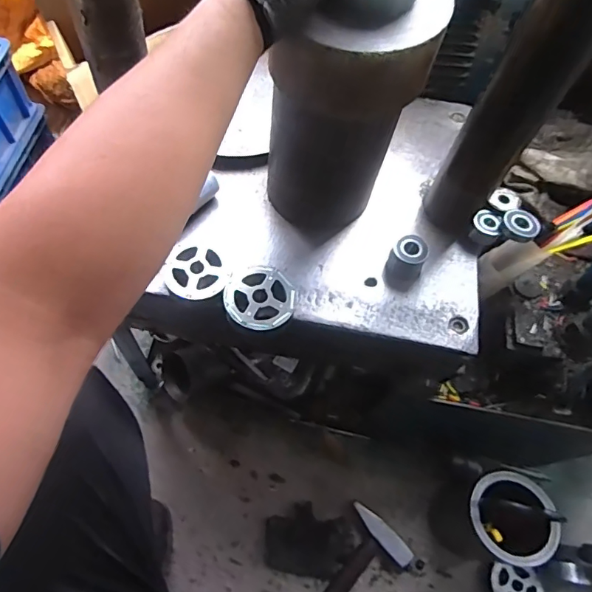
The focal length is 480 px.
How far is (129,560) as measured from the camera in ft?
1.500

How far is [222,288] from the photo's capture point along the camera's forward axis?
1.708ft

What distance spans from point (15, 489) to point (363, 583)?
771mm

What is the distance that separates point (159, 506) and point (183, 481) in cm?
5.9

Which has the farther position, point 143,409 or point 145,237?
point 143,409

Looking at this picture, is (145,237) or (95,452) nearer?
(145,237)

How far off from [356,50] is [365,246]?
272 millimetres

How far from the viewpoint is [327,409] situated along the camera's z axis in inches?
35.82

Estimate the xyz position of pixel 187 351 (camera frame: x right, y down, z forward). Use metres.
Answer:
(-0.204, 0.101, 0.864)

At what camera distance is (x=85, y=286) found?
239 mm

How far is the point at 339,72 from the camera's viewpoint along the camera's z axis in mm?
386

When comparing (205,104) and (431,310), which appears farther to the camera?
(431,310)

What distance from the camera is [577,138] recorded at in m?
0.846

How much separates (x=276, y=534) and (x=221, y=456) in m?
0.162

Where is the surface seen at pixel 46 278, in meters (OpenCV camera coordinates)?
(-0.124, -0.009, 0.221)

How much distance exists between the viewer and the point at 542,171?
0.733 meters

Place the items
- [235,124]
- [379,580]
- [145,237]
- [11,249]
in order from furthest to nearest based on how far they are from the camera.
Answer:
[379,580]
[235,124]
[145,237]
[11,249]

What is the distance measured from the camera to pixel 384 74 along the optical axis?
38.9cm

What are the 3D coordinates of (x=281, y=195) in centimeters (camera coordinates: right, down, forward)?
(-2.1, -12.4, 58.3)

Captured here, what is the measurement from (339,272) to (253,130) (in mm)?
236

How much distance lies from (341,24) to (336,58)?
0.105 ft

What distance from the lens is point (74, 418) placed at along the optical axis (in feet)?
1.392

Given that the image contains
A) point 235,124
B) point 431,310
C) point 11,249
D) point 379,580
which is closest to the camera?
point 11,249
